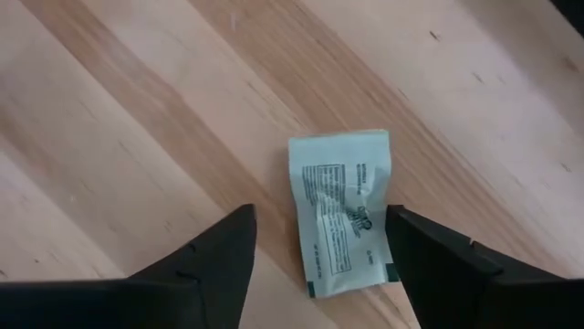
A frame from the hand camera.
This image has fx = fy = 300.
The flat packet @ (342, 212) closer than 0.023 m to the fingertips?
yes
